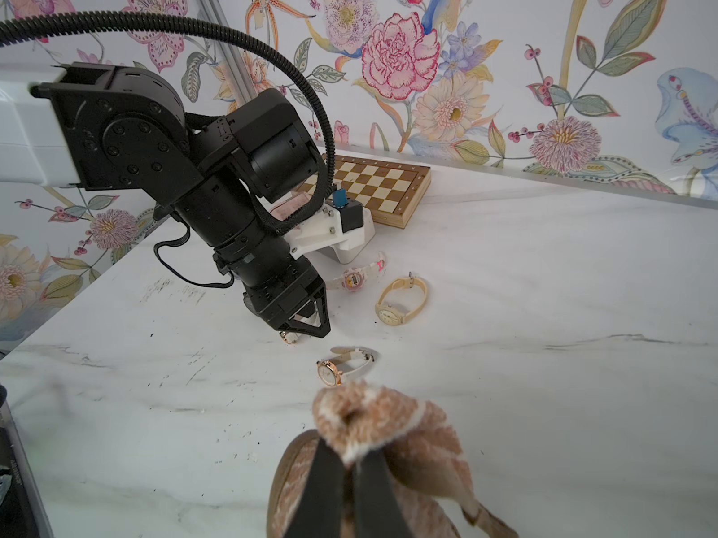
> How far is the wooden chessboard located at 371,186 from where the picture was taken?
Approximately 21.0 inches.
> What is the distance between the camera and the cloth located at 391,419?
Approximately 3.0 inches.
> Which of the two, pixel 23,319 or pixel 72,168, is further from the camera?
Pixel 23,319.
> Kindly provide the distance between pixel 605,144 and the cloth located at 391,419.
Approximately 22.2 inches.
> In the actual world, pixel 429,171 is how far from the wooden chessboard located at 371,186?
Approximately 4.0 inches.
> what depth is pixel 3,253 at
Approximately 20.4 inches.
> For pixel 575,513 and pixel 207,293, which is farther from the camera?
Pixel 207,293.
